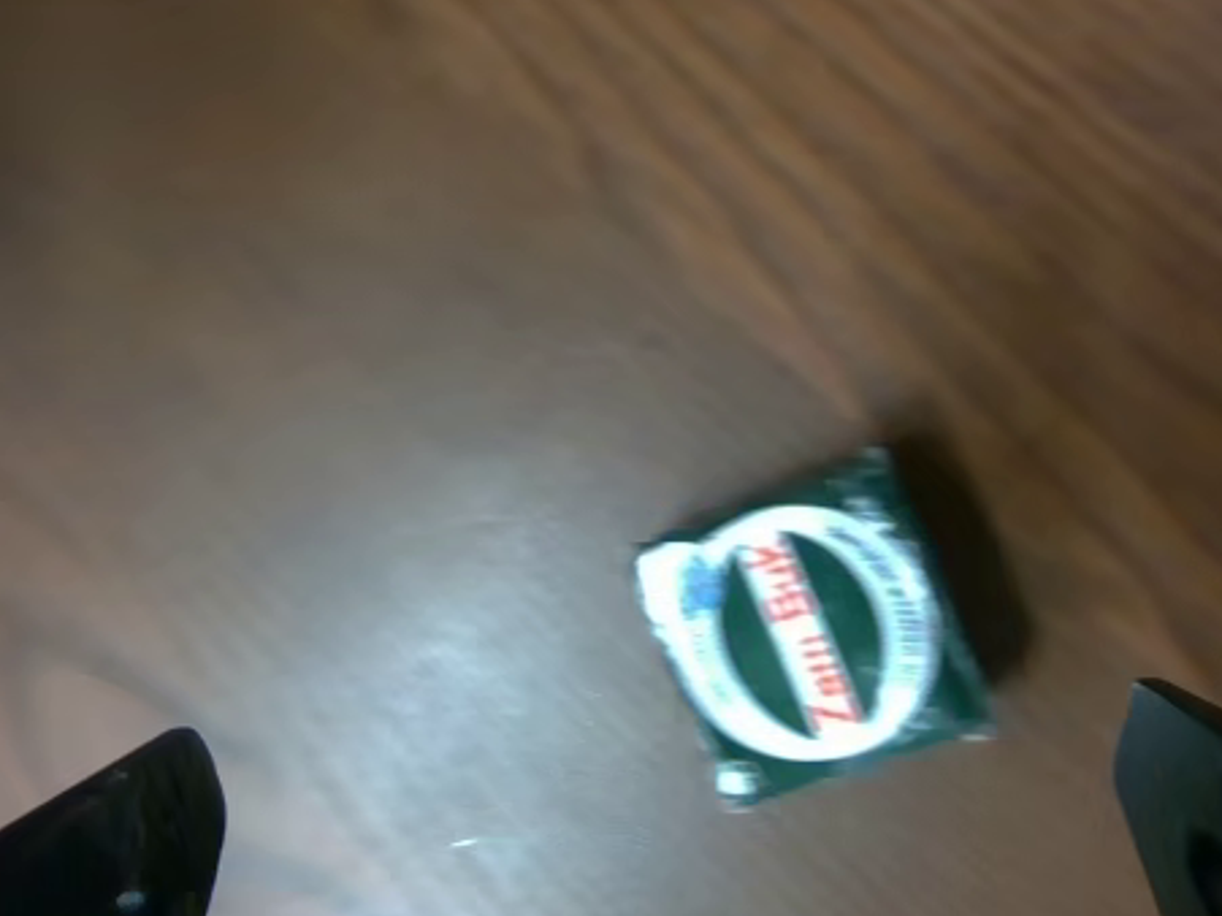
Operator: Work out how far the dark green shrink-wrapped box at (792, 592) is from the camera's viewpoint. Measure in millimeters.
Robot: Maybe 191 millimeters.
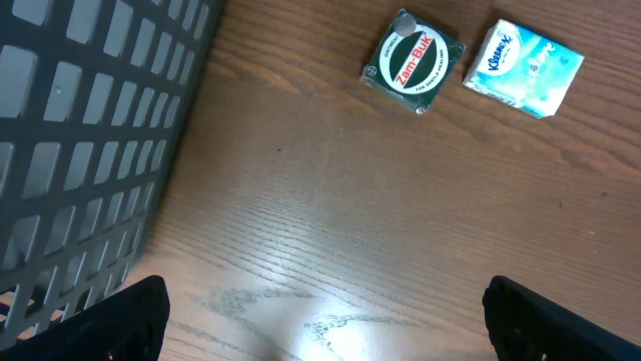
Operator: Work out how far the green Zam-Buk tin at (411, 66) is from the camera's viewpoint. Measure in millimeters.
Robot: Maybe 264 millimeters.
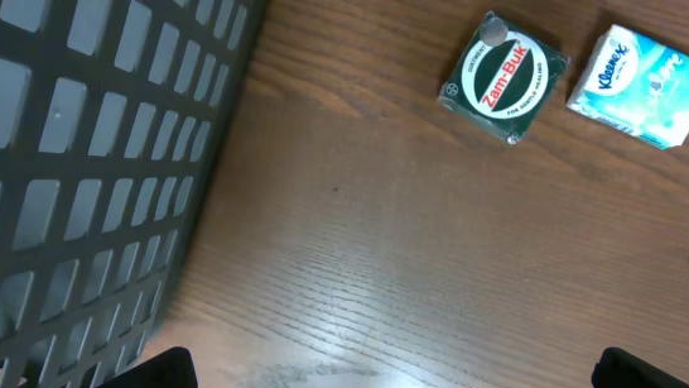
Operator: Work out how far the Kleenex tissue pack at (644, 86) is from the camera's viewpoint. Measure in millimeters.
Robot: Maybe 257 millimeters.
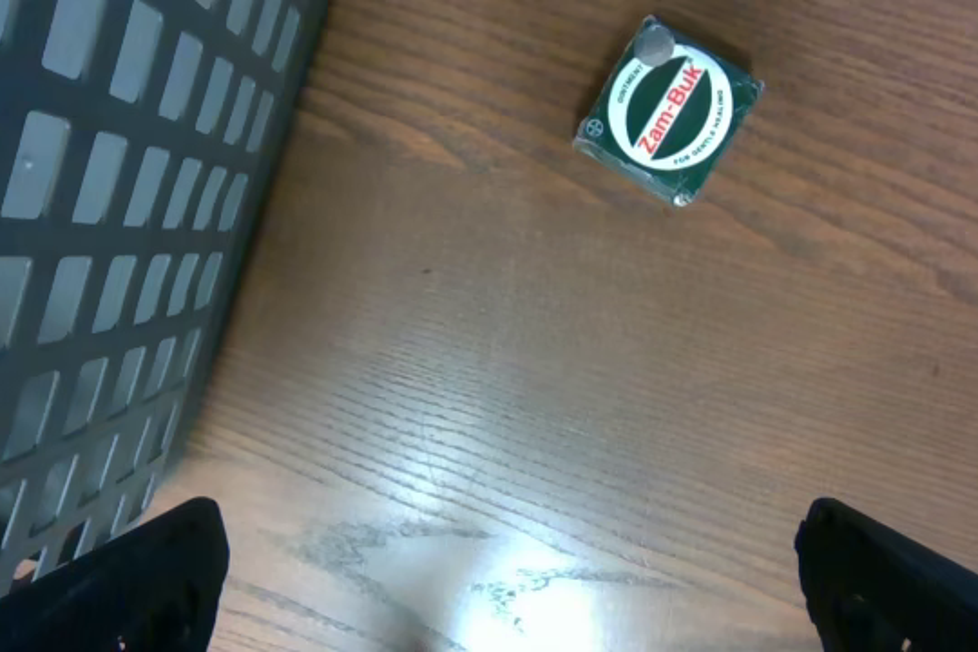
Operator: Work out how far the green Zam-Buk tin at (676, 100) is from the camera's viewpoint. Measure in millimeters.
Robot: Maybe 263 millimeters.
